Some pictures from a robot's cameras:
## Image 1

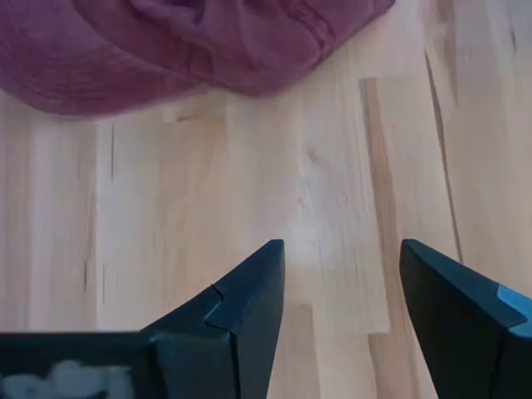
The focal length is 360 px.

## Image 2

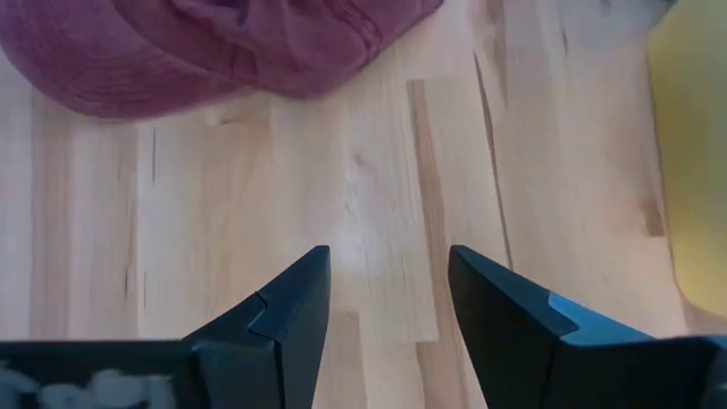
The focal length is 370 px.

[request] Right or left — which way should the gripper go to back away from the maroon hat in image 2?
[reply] right
